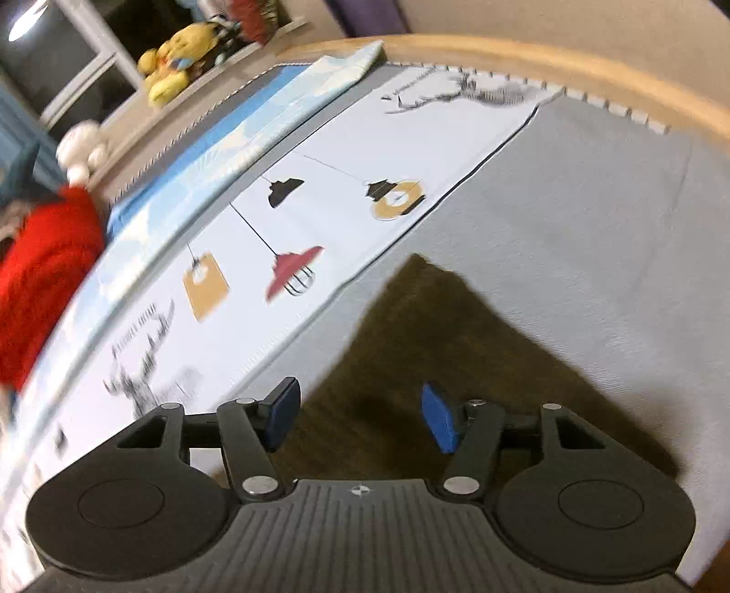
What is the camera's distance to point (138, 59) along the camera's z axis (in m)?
1.199

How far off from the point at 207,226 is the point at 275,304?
257 mm

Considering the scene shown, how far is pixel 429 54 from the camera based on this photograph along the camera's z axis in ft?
1.579

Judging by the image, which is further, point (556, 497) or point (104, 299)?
point (104, 299)

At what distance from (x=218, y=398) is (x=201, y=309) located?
133 millimetres

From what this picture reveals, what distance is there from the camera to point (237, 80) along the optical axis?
0.960 metres

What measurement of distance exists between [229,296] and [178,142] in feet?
2.957

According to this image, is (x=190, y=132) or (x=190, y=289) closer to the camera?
(x=190, y=289)

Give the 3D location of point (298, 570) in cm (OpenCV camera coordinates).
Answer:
(-0.9, 3.8, 3.7)

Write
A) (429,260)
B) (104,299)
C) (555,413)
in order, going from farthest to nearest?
1. (104,299)
2. (429,260)
3. (555,413)

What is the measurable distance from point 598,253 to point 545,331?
0.087 meters

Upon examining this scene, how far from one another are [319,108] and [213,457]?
1.970ft

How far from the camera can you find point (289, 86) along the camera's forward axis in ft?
2.328

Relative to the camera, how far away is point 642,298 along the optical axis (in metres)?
0.195

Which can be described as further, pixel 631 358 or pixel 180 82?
pixel 180 82

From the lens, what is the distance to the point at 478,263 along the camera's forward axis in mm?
273

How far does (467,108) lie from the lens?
0.398 meters

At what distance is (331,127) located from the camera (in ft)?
1.661

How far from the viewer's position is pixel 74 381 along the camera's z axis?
47.8 centimetres

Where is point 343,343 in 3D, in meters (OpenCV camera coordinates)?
(-0.016, 0.031, 0.286)

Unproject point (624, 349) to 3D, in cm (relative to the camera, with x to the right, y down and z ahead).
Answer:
(18.3, 3.0, 18.6)

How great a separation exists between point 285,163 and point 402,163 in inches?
8.46

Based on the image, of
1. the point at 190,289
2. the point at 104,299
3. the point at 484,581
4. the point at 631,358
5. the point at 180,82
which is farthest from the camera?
the point at 180,82
